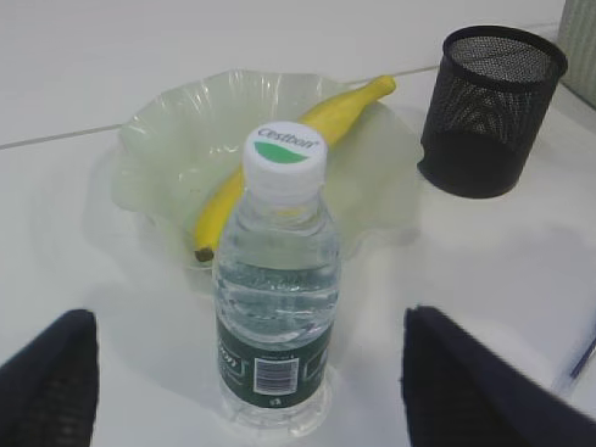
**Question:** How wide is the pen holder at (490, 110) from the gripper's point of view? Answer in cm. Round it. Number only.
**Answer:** 8

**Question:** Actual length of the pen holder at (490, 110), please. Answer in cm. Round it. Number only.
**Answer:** 13

